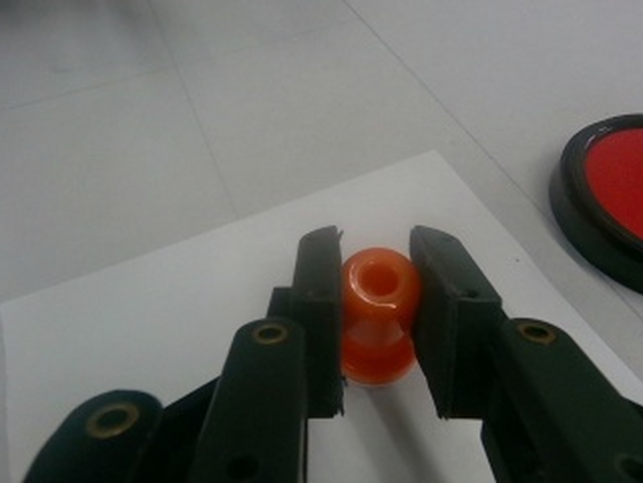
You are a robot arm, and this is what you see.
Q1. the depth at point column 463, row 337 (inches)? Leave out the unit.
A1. 2.7

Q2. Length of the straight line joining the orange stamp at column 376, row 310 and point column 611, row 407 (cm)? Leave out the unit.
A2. 3.9

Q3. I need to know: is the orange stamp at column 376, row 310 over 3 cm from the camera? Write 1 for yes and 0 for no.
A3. 1

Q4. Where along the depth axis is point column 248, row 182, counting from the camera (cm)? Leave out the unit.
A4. 15.5

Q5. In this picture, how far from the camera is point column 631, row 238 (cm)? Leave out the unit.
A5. 11.8

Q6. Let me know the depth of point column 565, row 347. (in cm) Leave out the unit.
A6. 6.3

